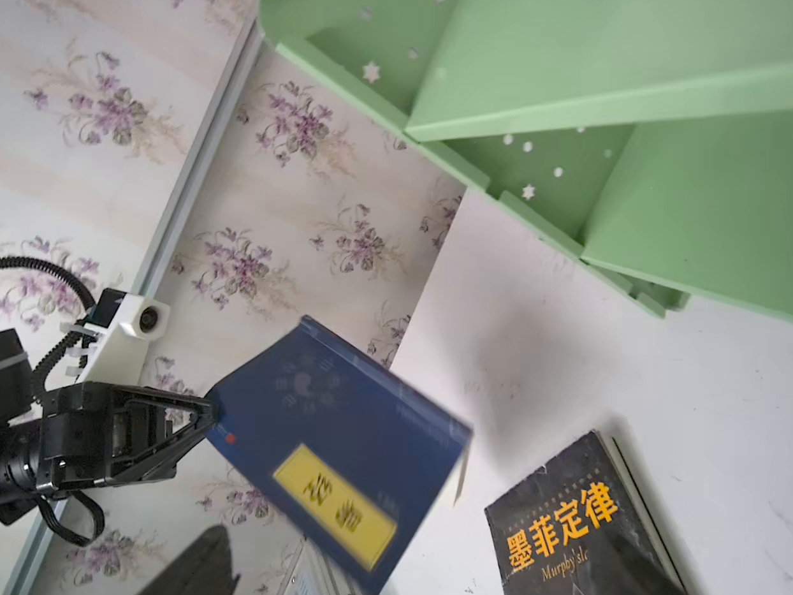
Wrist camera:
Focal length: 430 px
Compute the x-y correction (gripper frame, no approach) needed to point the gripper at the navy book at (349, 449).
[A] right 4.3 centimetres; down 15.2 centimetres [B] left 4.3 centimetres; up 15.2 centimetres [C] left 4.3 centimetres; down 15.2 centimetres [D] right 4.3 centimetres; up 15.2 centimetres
[C] left 4.3 centimetres; down 15.2 centimetres
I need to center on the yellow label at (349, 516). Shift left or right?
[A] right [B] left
[B] left
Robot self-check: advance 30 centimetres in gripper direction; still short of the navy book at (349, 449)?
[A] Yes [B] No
[B] No
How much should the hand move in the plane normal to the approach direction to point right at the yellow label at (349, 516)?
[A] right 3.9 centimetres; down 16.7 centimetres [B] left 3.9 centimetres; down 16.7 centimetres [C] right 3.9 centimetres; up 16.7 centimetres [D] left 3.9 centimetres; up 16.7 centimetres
[B] left 3.9 centimetres; down 16.7 centimetres
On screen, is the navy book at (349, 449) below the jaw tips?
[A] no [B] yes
[A] no
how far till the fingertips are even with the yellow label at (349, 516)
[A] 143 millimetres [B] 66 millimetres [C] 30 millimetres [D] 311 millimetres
[A] 143 millimetres
